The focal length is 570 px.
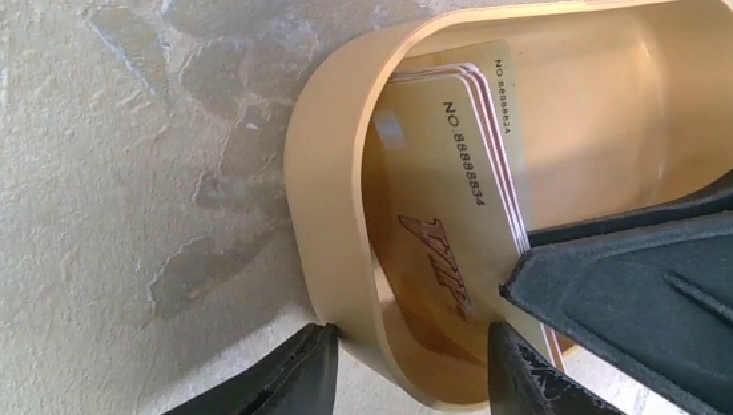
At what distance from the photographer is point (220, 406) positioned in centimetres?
9.0

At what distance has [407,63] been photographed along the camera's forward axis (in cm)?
16.4

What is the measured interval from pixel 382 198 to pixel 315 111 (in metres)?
0.03

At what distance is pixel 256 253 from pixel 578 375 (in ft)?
0.54

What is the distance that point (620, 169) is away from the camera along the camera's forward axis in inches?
9.25

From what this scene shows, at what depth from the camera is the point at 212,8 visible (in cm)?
14.3

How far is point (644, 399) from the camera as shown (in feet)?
0.93

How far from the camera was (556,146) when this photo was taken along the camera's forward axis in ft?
0.70

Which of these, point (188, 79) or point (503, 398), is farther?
point (188, 79)

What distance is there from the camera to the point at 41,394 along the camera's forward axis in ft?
0.44

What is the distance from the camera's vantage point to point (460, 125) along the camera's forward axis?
128mm

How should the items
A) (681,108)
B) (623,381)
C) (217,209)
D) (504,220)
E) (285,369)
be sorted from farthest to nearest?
(623,381) → (681,108) → (217,209) → (504,220) → (285,369)

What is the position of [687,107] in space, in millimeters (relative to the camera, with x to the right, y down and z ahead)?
(136, -43, 229)

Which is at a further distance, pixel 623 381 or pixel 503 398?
pixel 623 381

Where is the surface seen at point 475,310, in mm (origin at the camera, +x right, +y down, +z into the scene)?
(29, 28, 150)

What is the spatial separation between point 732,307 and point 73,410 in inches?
6.00

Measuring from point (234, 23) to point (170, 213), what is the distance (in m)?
0.05

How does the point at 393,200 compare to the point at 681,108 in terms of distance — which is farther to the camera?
the point at 681,108

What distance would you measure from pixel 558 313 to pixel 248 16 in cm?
10.3

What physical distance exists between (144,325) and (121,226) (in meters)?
0.02

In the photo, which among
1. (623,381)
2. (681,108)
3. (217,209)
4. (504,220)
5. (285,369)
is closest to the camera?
(285,369)

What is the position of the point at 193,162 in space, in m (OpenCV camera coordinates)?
(-0.041, -0.010, 0.145)

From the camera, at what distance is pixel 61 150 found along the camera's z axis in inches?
5.14
